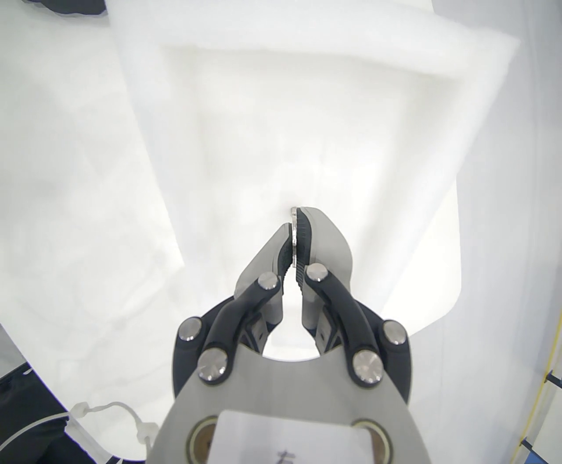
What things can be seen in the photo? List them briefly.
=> Gripper, white tray, white sheet, pale cable
Which is nearer to us in this shot, the white foam tray located at (308, 32) or the surface at (78, 102)?
=> the surface at (78, 102)
What's the camera depth reading for the surface at (290, 168)?
=> 0.237 m
What is the depth value of the surface at (241, 187)?
=> 0.228 m
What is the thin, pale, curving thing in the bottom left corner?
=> A cable or cord
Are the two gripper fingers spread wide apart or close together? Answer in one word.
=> Together
How much farther off is the surface at (441, 328) than the surface at (127, 75)?
=> 1.213 m
